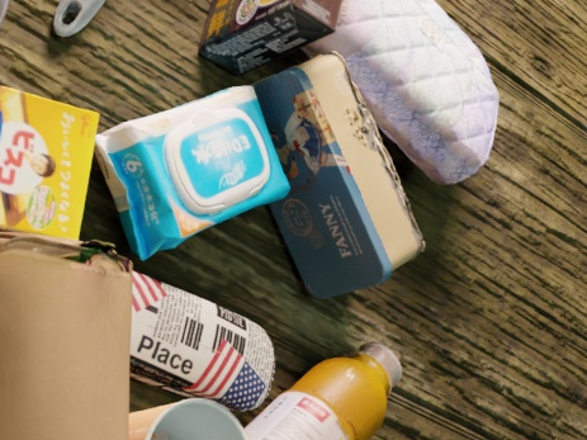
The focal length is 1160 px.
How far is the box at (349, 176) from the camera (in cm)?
86.1
